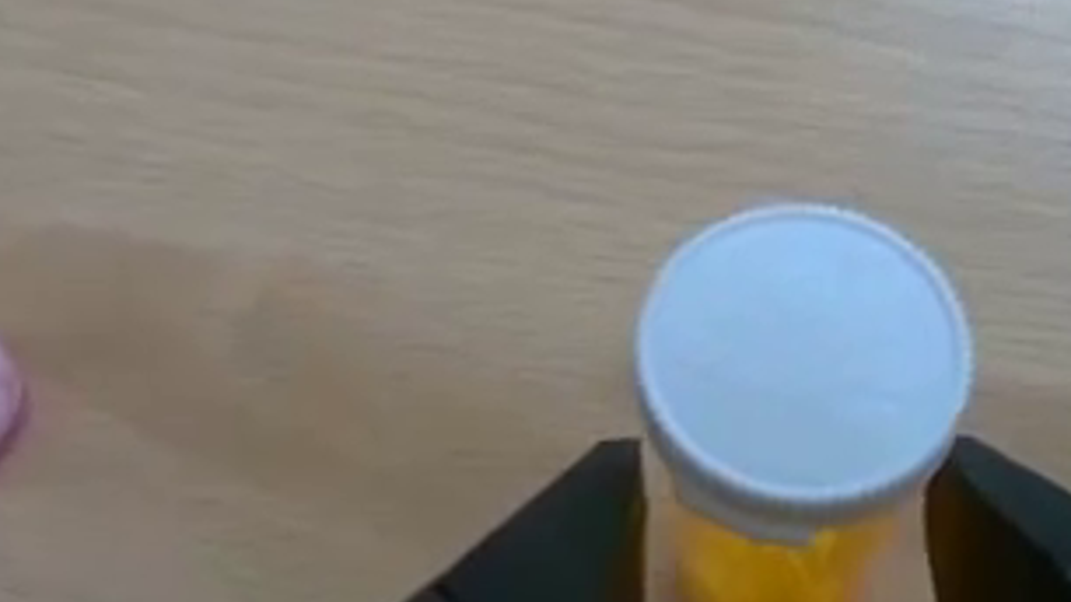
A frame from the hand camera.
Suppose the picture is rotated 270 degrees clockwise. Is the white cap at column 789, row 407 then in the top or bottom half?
Top
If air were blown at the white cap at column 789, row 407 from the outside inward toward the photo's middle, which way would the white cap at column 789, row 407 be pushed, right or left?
Left
